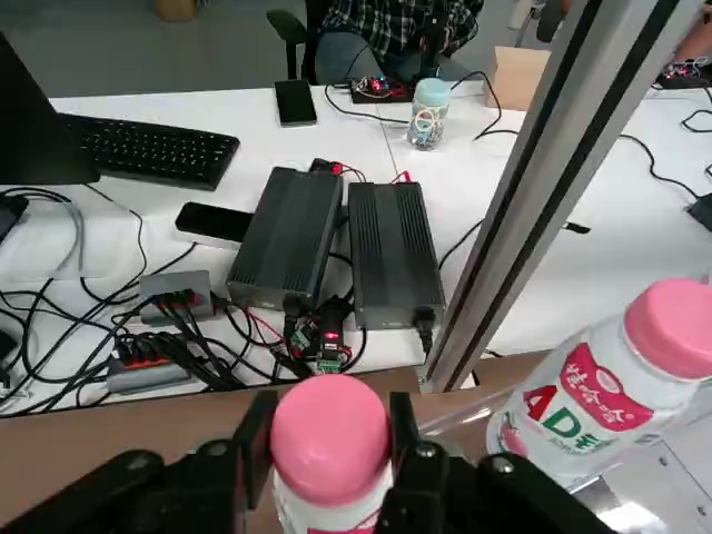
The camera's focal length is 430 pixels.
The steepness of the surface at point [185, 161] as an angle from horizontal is 2 deg.
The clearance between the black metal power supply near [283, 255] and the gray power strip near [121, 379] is 4.4in.
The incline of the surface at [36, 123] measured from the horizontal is 87 deg.
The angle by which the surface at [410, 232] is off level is 1 deg.
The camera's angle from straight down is 37 deg.
